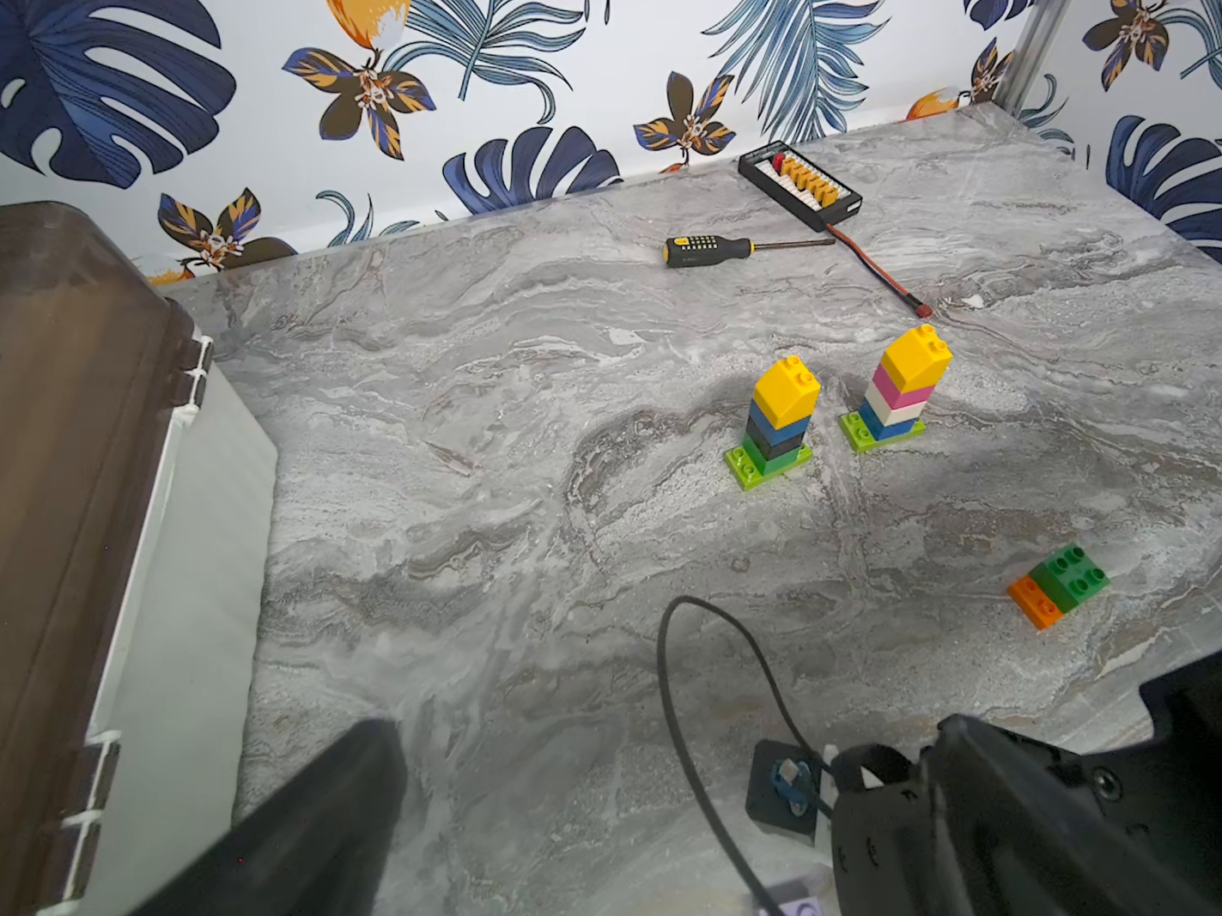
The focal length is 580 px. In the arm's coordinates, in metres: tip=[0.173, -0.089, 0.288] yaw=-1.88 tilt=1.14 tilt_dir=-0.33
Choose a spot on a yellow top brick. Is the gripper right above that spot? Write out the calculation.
Yellow top brick: pixel (920, 356)
Spot straight below the gripper: (651, 864)
Gap right in the image ≈ 0.189 m
Gap up in the image ≈ 0.275 m
Image right, in the arm's axes = (cos(yaw), sin(yaw)) = (cos(-1.88), sin(-1.88)) = (-0.304, -0.953)
Image up, in the arm's axes = (-sin(yaw), cos(yaw)) = (0.953, -0.304)
Move = gap right * image right + gap up * image up = 0.189 * (-0.304, -0.953) + 0.275 * (0.953, -0.304) = (0.205, -0.264) m
Target = tip + move = (0.173, -0.089) + (0.205, -0.264) = (0.378, -0.353) m
Length of the move = sqrt(0.205^2 + (-0.264)^2) = 0.334 m
Lined up (within 0.02 m)? 0.334 >= 0.02, so no
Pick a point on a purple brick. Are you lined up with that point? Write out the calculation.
Purple brick: pixel (799, 911)
Spot straight below the gripper: (651, 864)
Gap right in the image ≈ 0.080 m
Gap up in the image ≈ -0.020 m
Image right, in the arm's axes = (cos(yaw), sin(yaw)) = (cos(-1.88), sin(-1.88)) = (-0.304, -0.953)
Image up, in the arm's axes = (-sin(yaw), cos(yaw)) = (0.953, -0.304)
Move = gap right * image right + gap up * image up = 0.080 * (-0.304, -0.953) + (-0.020) * (0.953, -0.304) = (-0.043, -0.070) m
Target = tip + move = (0.173, -0.089) + (-0.043, -0.070) = (0.130, -0.159) m
Length of the move = sqrt((-0.043)^2 + (-0.070)^2) = 0.082 m
Lined up (within 0.02 m)? 0.082 >= 0.02, so no
